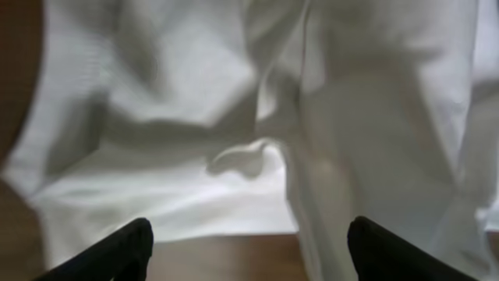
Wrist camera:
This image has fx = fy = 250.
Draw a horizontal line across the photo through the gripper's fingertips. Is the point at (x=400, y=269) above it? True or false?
False.
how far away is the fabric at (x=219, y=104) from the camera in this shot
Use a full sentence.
The fabric at (x=219, y=104) lies at roughly 14.2 cm from the camera.
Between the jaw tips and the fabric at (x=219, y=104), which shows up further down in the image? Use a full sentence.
The jaw tips are further down in the image.
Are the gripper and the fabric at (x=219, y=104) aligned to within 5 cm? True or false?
true
